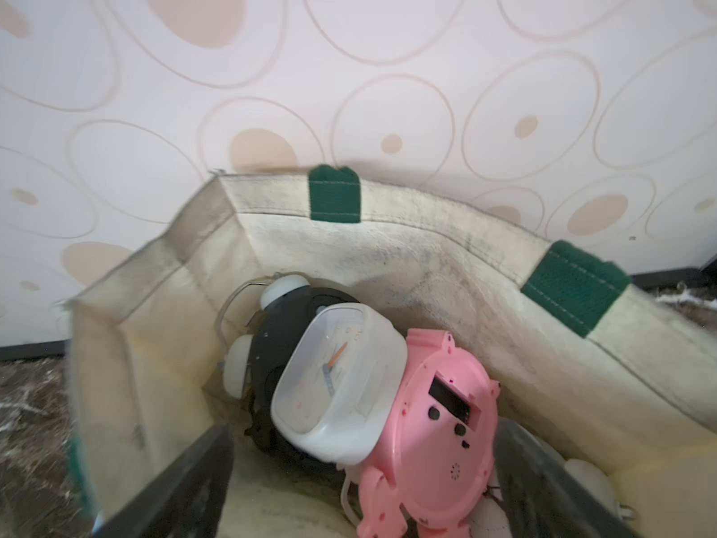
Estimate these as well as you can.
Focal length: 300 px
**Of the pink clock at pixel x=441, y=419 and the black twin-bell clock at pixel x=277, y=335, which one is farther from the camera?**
The black twin-bell clock

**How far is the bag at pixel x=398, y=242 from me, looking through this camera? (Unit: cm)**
23.7 cm

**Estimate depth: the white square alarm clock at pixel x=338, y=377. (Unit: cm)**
18.4 cm

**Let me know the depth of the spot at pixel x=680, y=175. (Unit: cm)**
29.1 cm

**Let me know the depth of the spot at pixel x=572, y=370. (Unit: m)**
0.174 m

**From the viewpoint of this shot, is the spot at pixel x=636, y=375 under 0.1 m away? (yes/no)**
No

